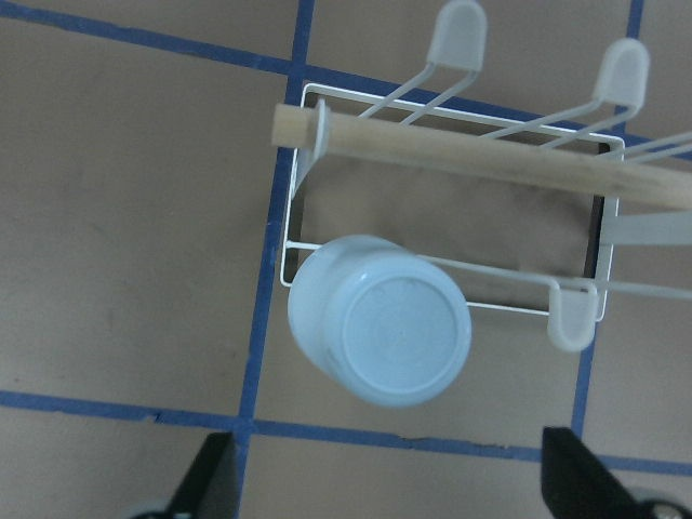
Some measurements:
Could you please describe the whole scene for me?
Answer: The photo looks down on a brownish surface marked with a grid of blue lines. A white wire rack with rounded white tips and a wooden rod stands there, and a pale blue, rounded object with a flat circular end is by the rack. Two dark gripper fingers show at the bottom edge.
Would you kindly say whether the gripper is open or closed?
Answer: The gripper is open, with its two fingers well apart.
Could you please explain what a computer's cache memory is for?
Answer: Cache memory keeps frequently used data close to the processor so that it can be reached more quickly.
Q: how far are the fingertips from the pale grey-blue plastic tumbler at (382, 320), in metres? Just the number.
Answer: 0.045
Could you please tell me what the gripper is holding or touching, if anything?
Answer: Nothing that can be seen.
